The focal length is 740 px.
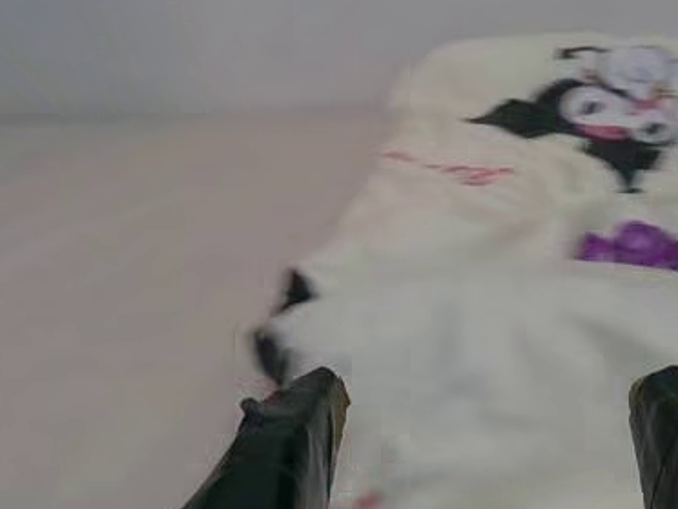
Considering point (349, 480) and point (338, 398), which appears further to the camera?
point (349, 480)

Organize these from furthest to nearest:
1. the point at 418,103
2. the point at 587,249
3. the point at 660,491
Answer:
the point at 418,103, the point at 587,249, the point at 660,491

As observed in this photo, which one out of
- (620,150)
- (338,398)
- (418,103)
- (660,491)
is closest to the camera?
(660,491)

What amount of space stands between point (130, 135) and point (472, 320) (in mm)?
758

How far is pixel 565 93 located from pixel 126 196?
474 mm

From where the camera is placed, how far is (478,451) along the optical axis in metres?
0.275

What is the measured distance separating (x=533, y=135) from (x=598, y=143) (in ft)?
0.186

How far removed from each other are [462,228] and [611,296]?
0.571 feet

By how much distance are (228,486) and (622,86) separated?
2.287 ft

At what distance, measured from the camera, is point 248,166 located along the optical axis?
2.738 feet

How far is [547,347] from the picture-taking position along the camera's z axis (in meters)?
0.320

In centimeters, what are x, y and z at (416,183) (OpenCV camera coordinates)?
(6.2, -5.6, 59.1)

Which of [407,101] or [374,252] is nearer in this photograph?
[374,252]

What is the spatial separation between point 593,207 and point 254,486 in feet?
1.596

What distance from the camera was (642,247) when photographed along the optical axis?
0.468 m

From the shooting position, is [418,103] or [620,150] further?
[418,103]

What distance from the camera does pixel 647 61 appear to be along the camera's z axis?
70.0 centimetres

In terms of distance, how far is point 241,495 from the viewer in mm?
72

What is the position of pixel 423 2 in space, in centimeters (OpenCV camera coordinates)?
(9.7, -28.3, 85.2)

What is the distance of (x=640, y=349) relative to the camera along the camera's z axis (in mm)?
305

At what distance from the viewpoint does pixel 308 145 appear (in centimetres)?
85.9

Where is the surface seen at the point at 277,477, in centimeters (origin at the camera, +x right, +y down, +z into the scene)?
(-0.6, 2.3, 7.4)

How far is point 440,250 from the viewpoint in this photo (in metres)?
0.485
